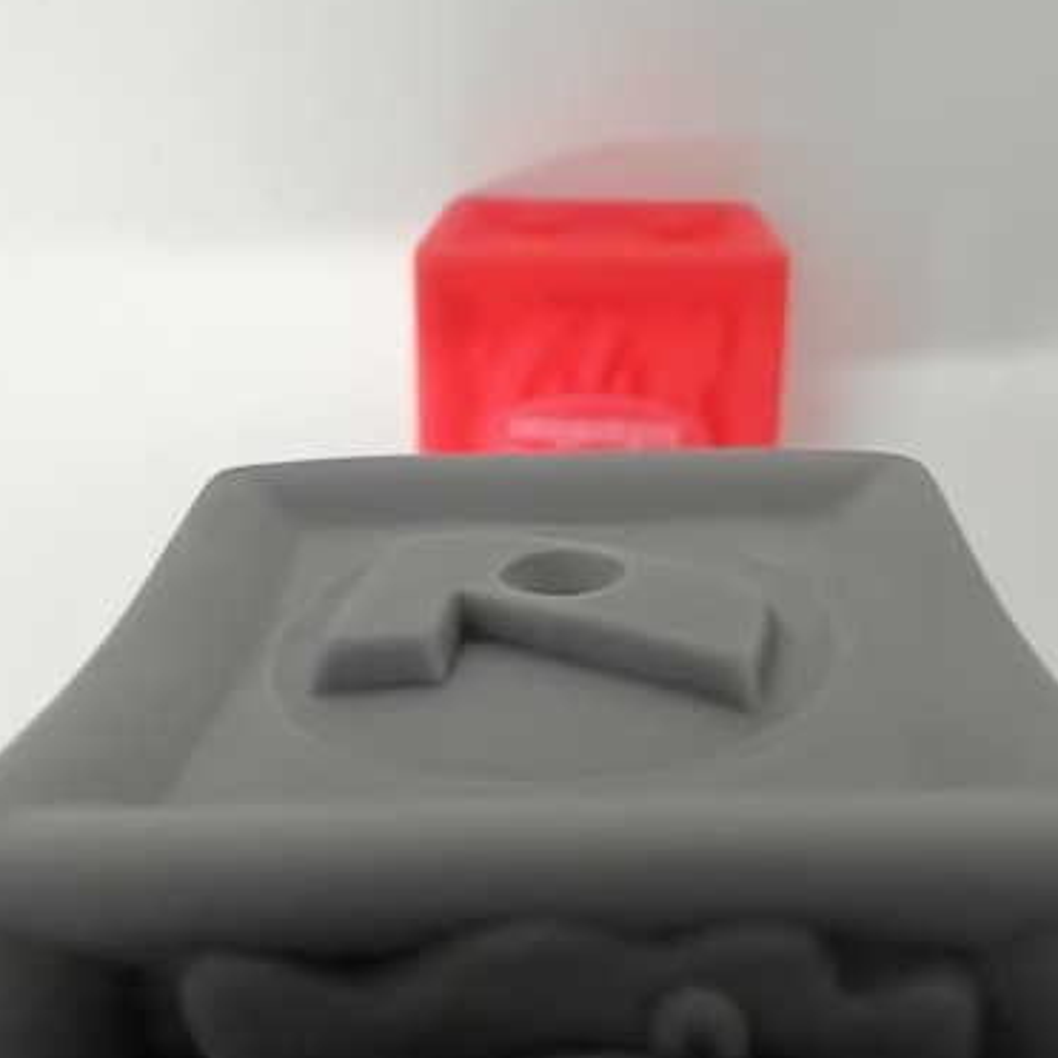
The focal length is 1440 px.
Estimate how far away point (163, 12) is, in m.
0.247
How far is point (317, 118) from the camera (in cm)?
25.1
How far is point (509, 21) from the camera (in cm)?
24.6
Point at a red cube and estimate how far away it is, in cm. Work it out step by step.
Pixel: (588, 326)
Opposite edges: (417, 323), (782, 323)
Span in the image = 782 - 417 = 365 px
Actual span ≈ 5.3 cm
Distance = focal length · actual span / span in the image = 1440 · 5.3 / 365 = 20.9 cm
